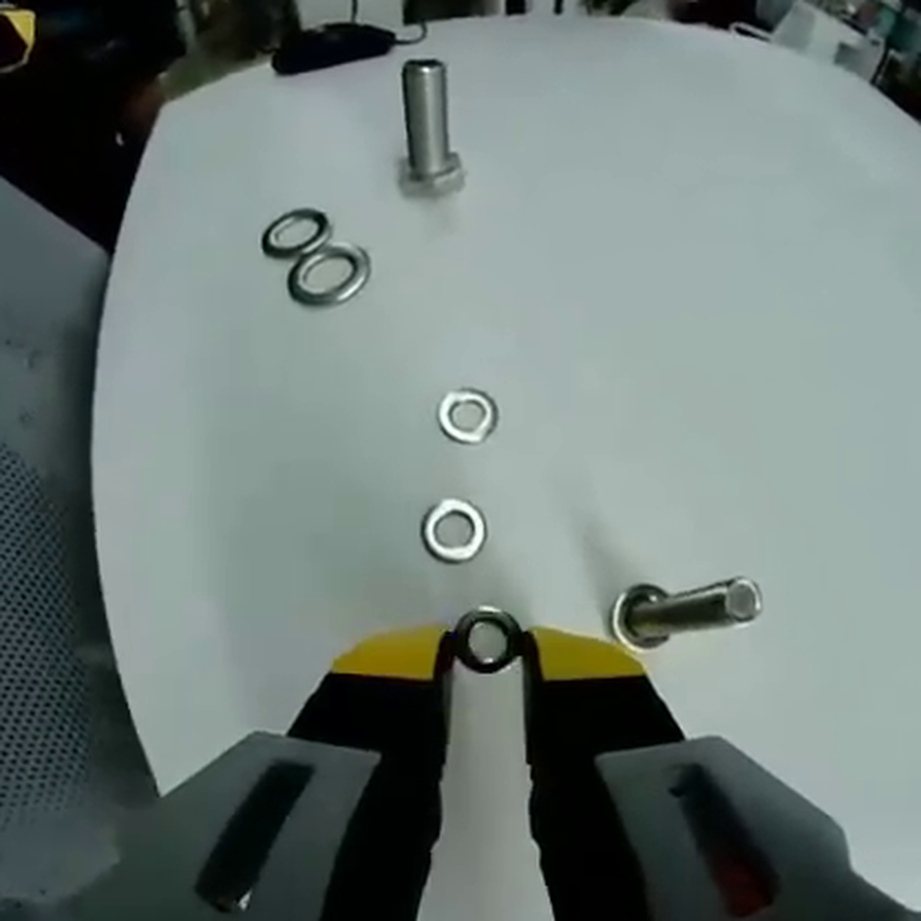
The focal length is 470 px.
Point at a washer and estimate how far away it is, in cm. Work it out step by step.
Position in the image: (451, 553)
Edges: (422, 531), (484, 531)
Apparent span = 484 - 422 = 62 px
Real span ≈ 1.9 cm
Depth = focal length × real span / apparent span = 470 × 1.9 / 62 = 14.4 cm
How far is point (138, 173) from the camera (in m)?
0.258
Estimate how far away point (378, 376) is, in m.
0.164
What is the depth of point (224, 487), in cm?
14.7
